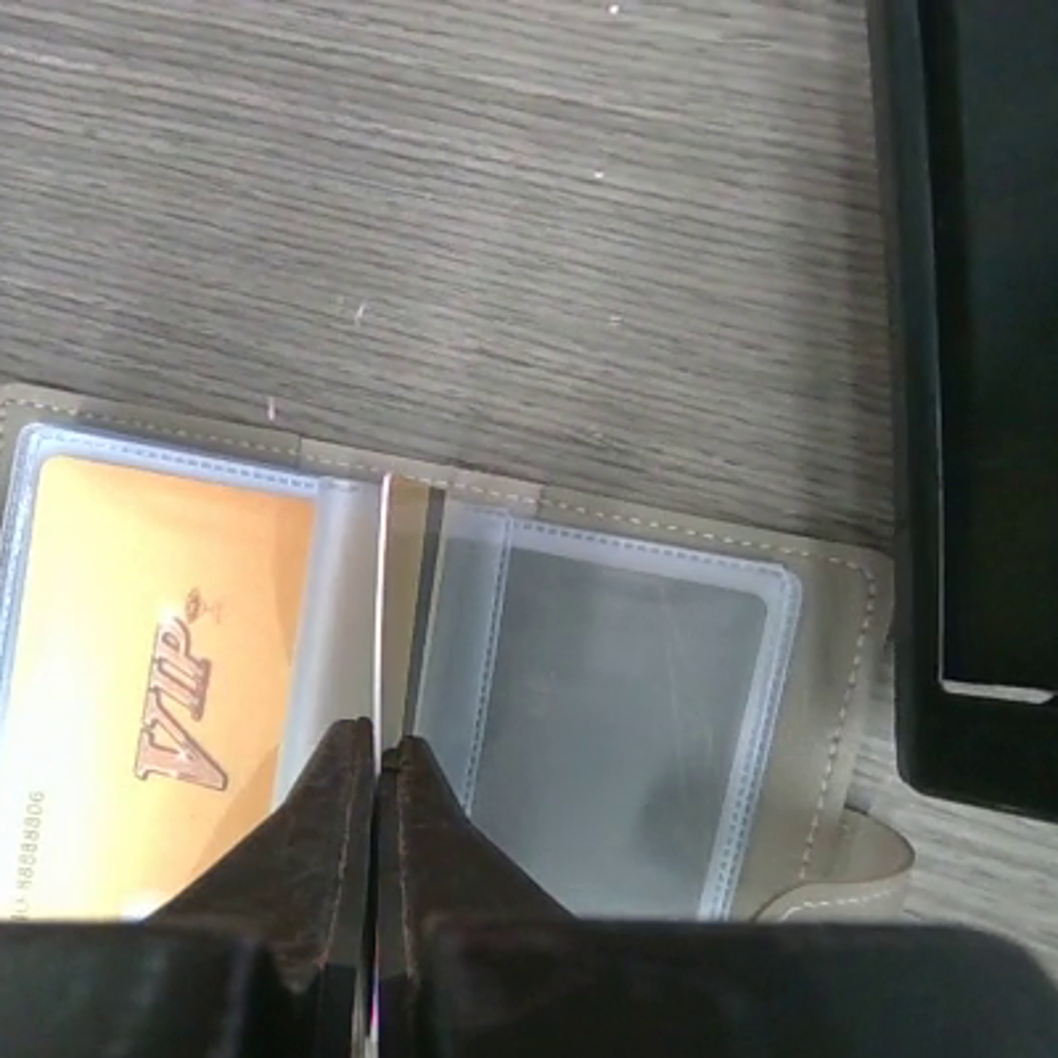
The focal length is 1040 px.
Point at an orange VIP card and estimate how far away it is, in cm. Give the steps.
Position in the image: (167, 694)
Opposite edges: (6, 683), (283, 726)
Span in pixels = √((283 − 6)² + (726 − 683)²) = 280 px
Physical span ≈ 4.9 cm
Depth = focal length × physical span / span in pixels = 1040 × 4.9 / 280 = 18.2 cm
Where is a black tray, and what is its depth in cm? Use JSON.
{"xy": [1014, 398], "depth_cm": 12.5}
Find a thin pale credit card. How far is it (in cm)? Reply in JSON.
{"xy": [384, 567], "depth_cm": 16.9}
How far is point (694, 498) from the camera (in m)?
0.170
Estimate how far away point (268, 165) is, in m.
0.179
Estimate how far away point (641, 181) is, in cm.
16.7
